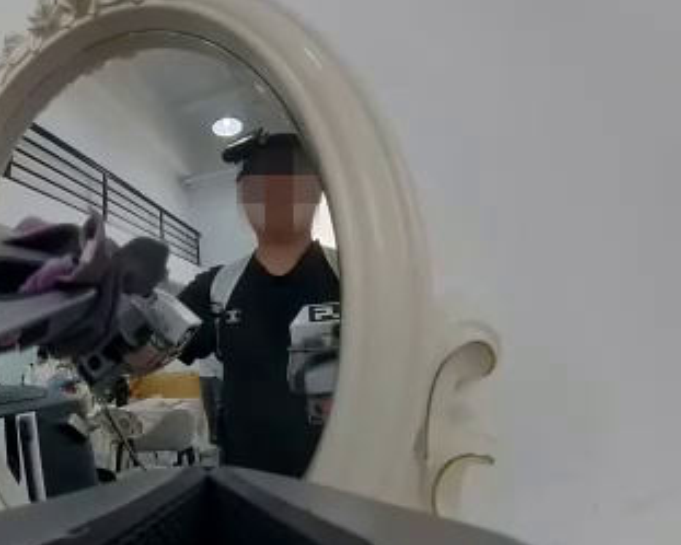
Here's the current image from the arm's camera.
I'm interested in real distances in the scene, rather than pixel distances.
What is the distance between the spot at (x=79, y=443) and the spot at (x=261, y=64), measured point to point? Answer in a sentence.
Answer: The spot at (x=261, y=64) lies at a distance from the spot at (x=79, y=443) of about 1247 mm.
What is the distance between the spot at (x=12, y=248) and the spot at (x=88, y=430), measured point to point? Answer in a sentence.
Answer: The spot at (x=88, y=430) lies at a distance from the spot at (x=12, y=248) of about 1110 mm.
What is the distance between the spot at (x=143, y=362) and the spot at (x=456, y=360), measured point to point? Answer in a sentence.
Answer: The spot at (x=456, y=360) lies at a distance from the spot at (x=143, y=362) of about 240 mm.
Tell me how far into the scene the spot at (x=12, y=248) sits, measured from the camera. Answer in a sentence.
Answer: The z-distance from the camera to the spot at (x=12, y=248) is 171 mm.
